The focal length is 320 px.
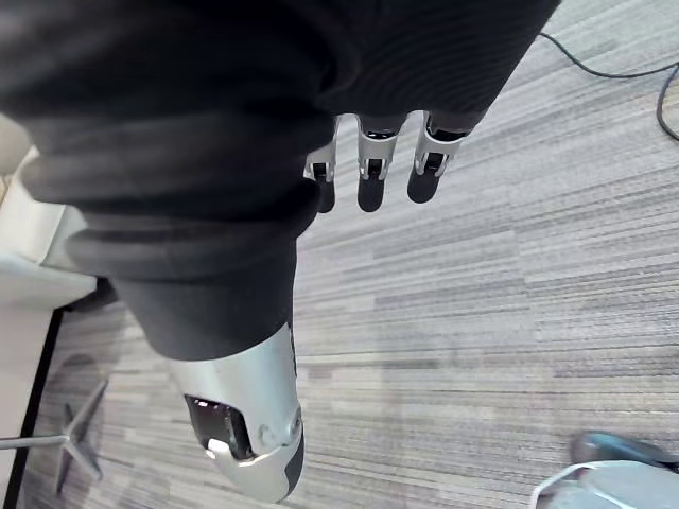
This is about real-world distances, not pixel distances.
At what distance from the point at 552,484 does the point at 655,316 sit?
27.4 centimetres

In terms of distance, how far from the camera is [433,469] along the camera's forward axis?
52.7cm

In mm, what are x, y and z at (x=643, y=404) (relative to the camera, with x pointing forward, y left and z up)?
(418, -414, -184)

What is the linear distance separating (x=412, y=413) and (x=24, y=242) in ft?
4.178

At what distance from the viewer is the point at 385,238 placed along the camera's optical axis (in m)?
0.711

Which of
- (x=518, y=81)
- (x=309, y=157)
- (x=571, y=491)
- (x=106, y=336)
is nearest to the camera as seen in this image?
(x=309, y=157)

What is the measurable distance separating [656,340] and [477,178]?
379 mm

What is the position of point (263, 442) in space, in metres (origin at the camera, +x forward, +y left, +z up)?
(0.074, 0.016, -0.041)

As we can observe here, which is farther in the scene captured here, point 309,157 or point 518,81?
point 518,81

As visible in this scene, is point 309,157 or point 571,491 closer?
point 309,157

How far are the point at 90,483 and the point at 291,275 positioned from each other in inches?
58.43

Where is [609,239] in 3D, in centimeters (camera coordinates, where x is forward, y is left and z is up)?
(49.9, -43.4, 4.1)

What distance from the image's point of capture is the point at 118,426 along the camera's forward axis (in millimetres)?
1085

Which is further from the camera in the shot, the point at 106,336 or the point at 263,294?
the point at 106,336

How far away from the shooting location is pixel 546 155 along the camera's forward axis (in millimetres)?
588

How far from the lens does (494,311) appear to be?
54.9 centimetres

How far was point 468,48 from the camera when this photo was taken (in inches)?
2.25

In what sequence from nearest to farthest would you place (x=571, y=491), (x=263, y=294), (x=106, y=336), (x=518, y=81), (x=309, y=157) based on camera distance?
(x=263, y=294), (x=309, y=157), (x=571, y=491), (x=518, y=81), (x=106, y=336)

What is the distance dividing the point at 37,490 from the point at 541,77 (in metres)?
2.158

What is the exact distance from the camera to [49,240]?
3.484 feet

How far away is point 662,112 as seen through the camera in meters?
0.510

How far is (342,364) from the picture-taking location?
0.677 meters

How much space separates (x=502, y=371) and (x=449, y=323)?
0.362 feet
